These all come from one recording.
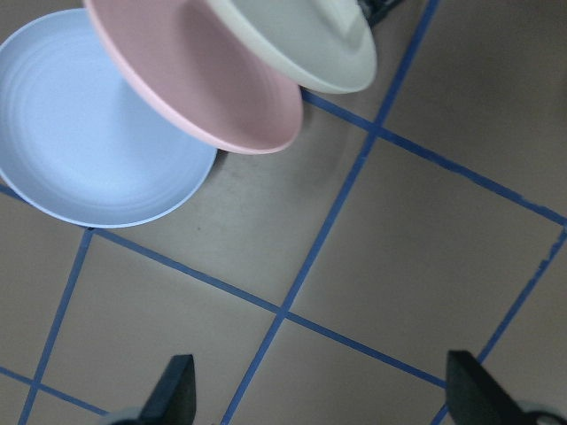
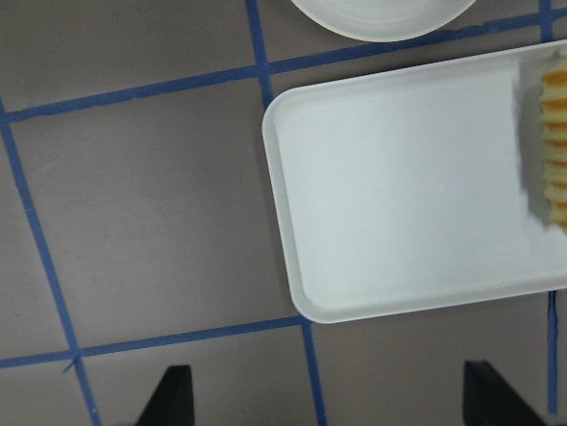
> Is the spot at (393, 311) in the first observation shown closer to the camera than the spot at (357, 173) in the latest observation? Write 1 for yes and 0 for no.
0
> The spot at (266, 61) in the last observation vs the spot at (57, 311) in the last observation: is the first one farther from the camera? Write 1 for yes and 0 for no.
0
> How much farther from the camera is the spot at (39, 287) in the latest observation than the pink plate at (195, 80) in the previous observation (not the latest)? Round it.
13 centimeters
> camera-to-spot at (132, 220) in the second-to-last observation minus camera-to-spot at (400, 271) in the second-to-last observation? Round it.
-8 centimeters
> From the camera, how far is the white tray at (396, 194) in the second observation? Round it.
41 centimeters
